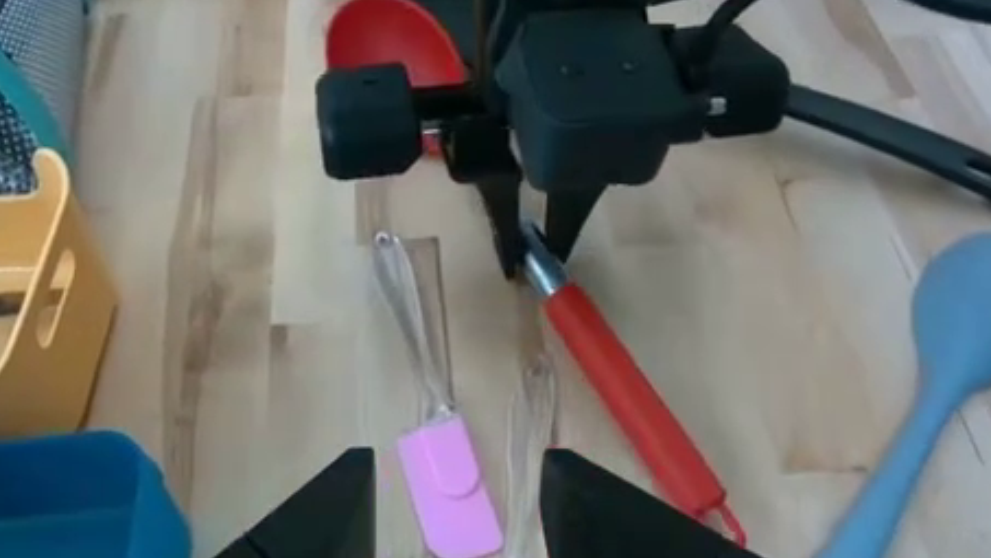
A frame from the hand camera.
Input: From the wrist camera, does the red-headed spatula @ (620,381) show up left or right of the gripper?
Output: right
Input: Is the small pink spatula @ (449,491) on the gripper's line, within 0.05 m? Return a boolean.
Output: false
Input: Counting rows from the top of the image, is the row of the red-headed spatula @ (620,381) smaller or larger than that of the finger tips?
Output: smaller
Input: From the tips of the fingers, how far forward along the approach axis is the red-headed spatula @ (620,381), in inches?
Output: 7.1
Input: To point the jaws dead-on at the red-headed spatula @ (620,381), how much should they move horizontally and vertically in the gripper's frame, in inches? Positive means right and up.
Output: 3.3, -2.3
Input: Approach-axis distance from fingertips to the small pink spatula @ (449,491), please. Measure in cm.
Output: 16.4
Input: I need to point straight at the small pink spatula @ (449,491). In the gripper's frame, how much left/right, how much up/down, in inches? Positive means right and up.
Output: 0.5, -3.9
